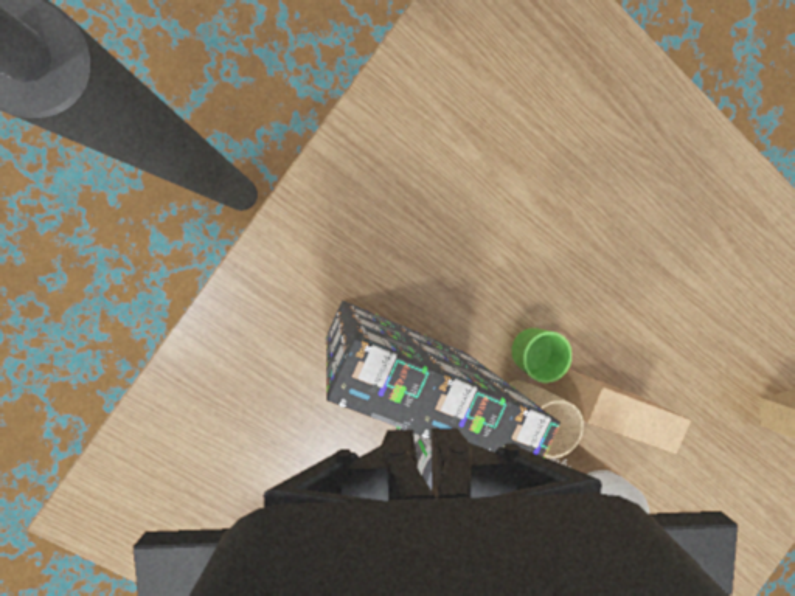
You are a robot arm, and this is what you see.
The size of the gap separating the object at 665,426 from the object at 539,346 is 17 mm.
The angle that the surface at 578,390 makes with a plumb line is 0 degrees.
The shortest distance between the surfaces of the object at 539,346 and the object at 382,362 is 44 mm.
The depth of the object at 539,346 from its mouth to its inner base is 29 mm.
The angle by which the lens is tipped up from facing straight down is 12 degrees.
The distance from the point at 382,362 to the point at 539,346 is 252 mm.
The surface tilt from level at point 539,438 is 0 degrees.
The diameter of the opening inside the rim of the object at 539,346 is 45 mm.
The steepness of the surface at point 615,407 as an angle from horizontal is 0 degrees.
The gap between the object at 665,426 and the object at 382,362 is 105 mm.
